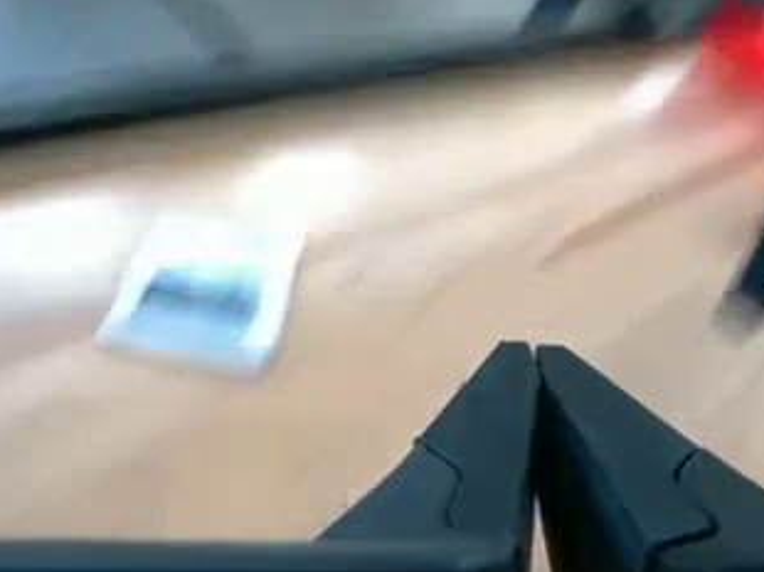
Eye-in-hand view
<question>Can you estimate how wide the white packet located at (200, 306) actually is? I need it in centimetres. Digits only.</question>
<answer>5.5</answer>
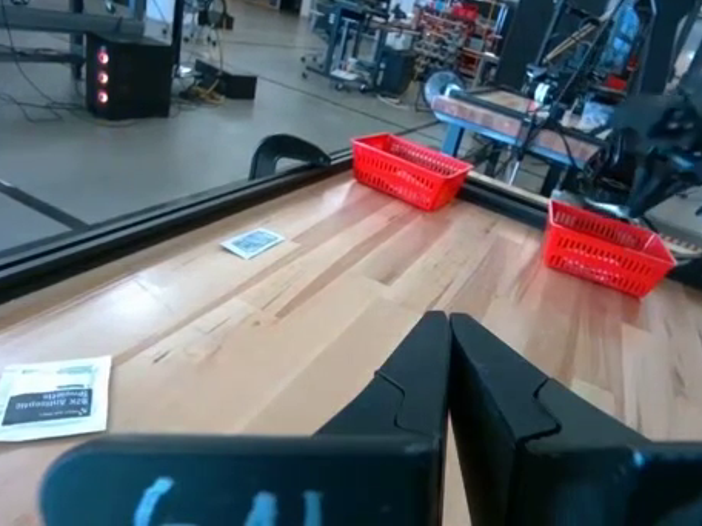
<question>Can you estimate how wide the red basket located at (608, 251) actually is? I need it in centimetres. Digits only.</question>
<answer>14.8</answer>
